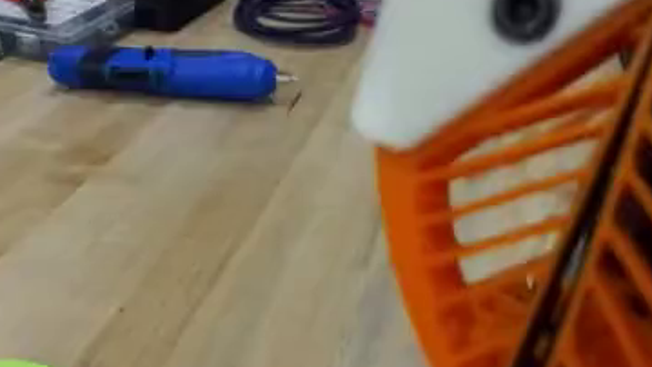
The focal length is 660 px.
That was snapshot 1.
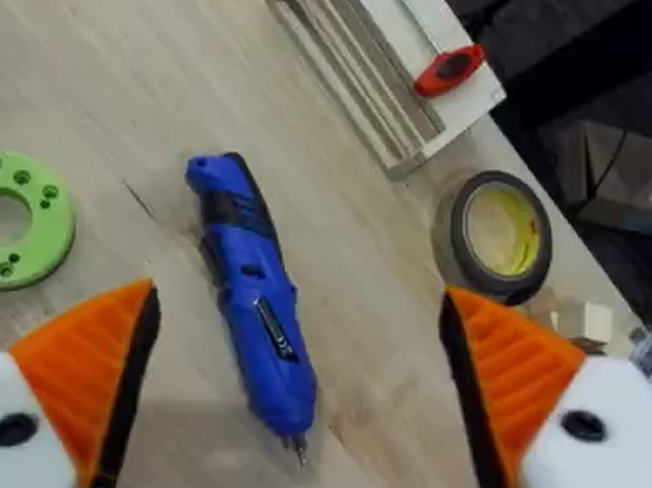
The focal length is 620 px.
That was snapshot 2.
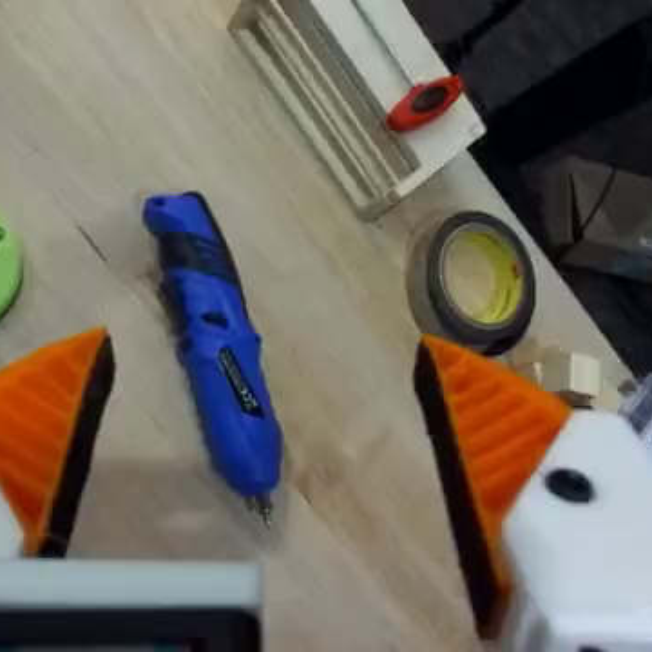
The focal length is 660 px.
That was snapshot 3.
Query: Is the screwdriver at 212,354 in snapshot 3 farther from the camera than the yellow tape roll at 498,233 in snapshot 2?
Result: no
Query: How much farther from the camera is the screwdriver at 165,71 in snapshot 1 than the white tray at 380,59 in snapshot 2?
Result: 11.6 centimetres
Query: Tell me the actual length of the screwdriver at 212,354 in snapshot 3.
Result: 22.6 centimetres
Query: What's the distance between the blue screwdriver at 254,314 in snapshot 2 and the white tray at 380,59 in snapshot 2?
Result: 23.0 centimetres
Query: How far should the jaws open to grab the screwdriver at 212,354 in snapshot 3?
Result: 5.3 centimetres
